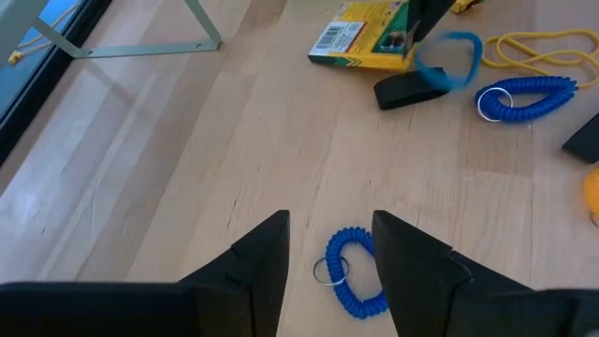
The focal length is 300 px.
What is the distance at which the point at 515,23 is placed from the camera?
25.1cm

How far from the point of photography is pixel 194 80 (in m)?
0.33

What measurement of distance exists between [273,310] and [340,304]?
0.14 meters

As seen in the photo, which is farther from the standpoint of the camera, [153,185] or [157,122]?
[157,122]

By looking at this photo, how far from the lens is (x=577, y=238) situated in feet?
0.59

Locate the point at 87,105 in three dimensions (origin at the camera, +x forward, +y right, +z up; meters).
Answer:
(0.357, -0.255, 0.079)

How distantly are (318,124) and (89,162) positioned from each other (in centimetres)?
24.6

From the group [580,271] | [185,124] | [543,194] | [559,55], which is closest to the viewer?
[580,271]

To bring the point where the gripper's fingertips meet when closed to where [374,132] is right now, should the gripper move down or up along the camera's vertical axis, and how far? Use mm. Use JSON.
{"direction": "up", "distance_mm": 50}

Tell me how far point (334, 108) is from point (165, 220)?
176 mm

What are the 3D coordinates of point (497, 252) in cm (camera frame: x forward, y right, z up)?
(18.8, 12.2, -5.1)

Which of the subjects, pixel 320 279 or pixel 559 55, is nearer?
pixel 320 279

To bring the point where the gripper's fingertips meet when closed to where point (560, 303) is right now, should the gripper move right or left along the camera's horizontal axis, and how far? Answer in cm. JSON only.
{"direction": "right", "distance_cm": 2.2}

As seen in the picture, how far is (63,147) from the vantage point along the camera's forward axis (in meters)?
0.34

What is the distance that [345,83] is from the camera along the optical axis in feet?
0.89

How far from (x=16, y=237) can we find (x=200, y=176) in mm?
205

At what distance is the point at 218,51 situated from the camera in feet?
1.10

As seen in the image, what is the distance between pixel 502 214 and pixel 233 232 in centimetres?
19.1

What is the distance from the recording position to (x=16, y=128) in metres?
0.36

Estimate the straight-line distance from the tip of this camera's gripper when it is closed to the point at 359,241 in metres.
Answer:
0.11

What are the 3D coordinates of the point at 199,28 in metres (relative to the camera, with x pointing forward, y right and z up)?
(0.360, -0.122, 0.171)

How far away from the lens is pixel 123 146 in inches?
12.30

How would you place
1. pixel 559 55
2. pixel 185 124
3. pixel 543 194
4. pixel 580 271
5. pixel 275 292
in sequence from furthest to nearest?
pixel 185 124 → pixel 559 55 → pixel 543 194 → pixel 580 271 → pixel 275 292

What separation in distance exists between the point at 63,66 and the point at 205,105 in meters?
0.25

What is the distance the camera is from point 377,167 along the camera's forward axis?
0.760 ft

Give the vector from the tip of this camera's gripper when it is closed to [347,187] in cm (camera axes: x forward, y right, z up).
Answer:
(12.2, 2.5, 0.7)

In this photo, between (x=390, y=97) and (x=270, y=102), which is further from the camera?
(x=270, y=102)
